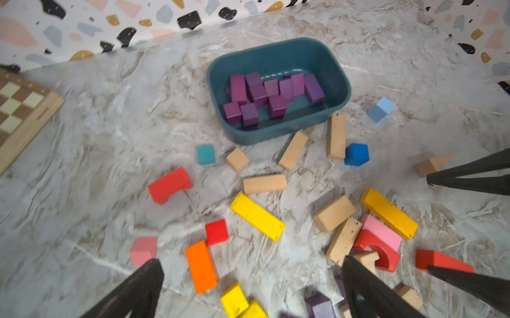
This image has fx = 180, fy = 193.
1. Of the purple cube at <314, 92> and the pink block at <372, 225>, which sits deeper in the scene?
The purple cube.
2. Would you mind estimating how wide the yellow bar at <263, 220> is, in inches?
1.1 inches.
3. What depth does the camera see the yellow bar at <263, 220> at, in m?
0.284 meters.
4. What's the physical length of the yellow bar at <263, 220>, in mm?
89 millimeters.
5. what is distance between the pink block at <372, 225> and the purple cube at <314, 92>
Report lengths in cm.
25.8 centimeters.
